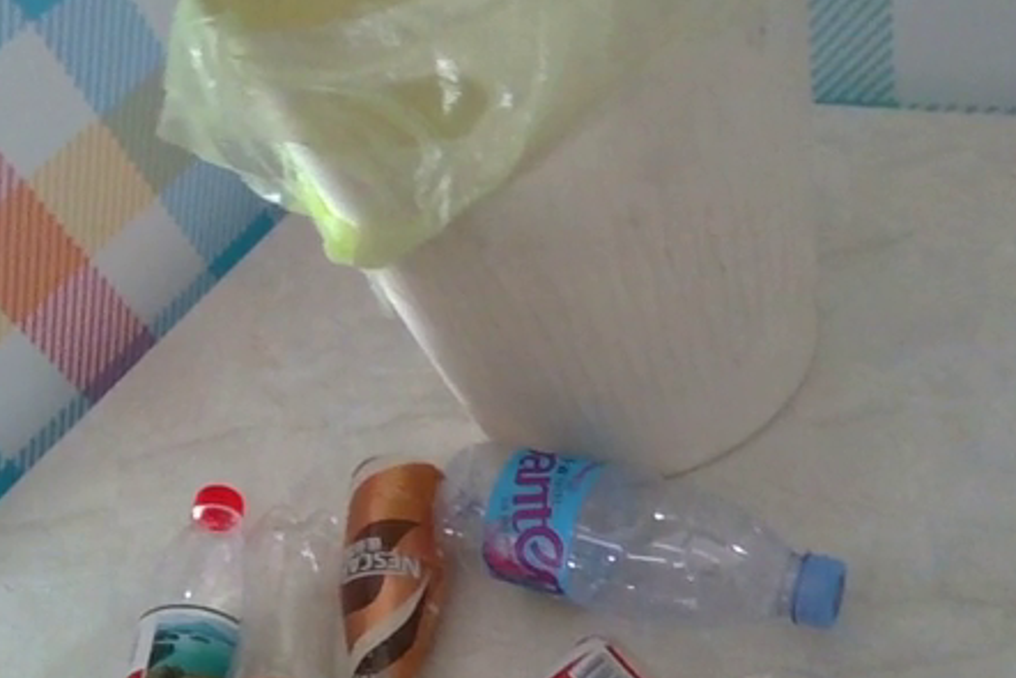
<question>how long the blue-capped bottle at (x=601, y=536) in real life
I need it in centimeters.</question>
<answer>Somewhere around 19.3 centimeters.</answer>
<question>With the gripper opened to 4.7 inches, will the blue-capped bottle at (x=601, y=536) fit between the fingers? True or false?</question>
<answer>True</answer>
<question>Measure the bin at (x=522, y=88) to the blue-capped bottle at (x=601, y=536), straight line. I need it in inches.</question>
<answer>It's about 8.3 inches.</answer>
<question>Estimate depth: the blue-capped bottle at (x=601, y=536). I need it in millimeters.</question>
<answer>Around 419 millimeters.</answer>
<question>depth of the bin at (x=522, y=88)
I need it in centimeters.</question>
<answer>The bin at (x=522, y=88) sits about 29.5 centimeters away.</answer>
